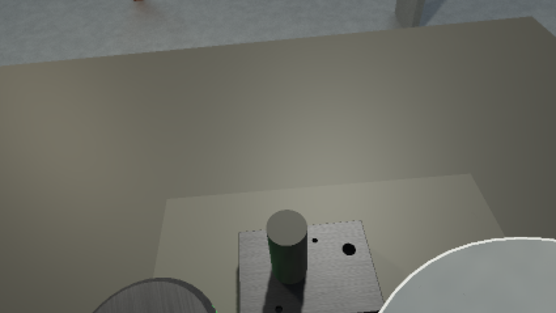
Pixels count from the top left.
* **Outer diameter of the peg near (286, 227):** 2.6 cm
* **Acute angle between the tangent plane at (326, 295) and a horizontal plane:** 0°
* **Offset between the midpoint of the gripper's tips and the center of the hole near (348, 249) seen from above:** 11.8 cm
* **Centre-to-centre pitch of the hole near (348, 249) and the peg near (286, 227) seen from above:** 4.7 cm
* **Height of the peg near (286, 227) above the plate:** 5.5 cm
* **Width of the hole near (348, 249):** 1.0 cm
